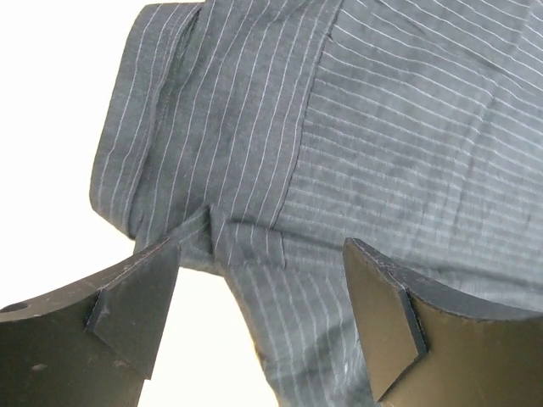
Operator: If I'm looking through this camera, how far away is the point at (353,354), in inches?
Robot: 11.0 inches
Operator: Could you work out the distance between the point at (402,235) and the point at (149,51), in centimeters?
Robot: 25.5 centimeters
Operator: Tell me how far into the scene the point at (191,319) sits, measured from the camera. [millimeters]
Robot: 265 millimeters
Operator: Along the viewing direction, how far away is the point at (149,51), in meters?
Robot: 0.211 meters
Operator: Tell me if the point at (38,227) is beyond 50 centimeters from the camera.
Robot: no
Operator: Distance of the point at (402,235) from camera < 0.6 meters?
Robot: yes
